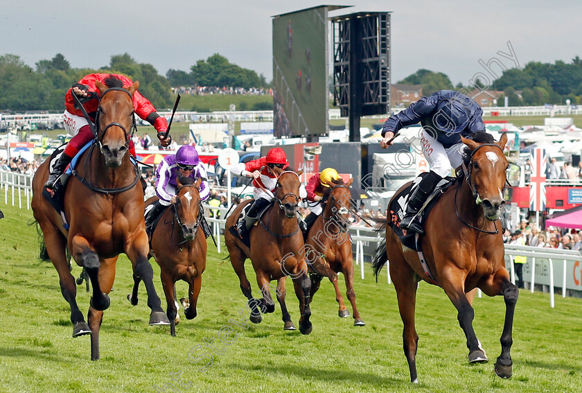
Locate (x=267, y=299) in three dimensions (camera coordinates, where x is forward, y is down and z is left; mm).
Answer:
(18391, 1216, 283)

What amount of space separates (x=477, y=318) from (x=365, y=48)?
1313 inches

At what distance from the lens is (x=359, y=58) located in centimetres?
5816

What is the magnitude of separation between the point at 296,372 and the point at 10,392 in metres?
4.14

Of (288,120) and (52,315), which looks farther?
(288,120)

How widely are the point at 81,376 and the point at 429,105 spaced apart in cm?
377

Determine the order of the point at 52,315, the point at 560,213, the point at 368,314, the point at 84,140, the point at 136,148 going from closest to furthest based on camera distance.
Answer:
the point at 84,140 → the point at 52,315 → the point at 368,314 → the point at 560,213 → the point at 136,148

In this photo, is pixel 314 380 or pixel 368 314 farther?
pixel 368 314

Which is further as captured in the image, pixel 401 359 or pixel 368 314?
pixel 368 314

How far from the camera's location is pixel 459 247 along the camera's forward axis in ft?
39.1

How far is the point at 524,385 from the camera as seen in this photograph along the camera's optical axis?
13312 mm

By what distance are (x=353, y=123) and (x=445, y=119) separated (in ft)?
153

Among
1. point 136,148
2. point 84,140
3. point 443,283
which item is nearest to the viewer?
point 443,283

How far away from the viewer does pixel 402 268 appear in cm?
1422

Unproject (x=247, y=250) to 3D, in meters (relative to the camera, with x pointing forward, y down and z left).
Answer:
(21.03, 0.73, 0.59)

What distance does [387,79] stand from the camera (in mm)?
57125

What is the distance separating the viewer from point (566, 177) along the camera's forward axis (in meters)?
47.1

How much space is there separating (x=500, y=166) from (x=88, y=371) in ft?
13.0

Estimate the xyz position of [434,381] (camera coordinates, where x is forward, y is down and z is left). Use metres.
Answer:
(13.61, 1.62, -1.26)

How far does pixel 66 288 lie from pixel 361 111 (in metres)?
46.0

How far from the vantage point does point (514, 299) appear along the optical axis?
1148cm

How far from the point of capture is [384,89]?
5762 cm

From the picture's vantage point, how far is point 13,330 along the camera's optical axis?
17.3 meters
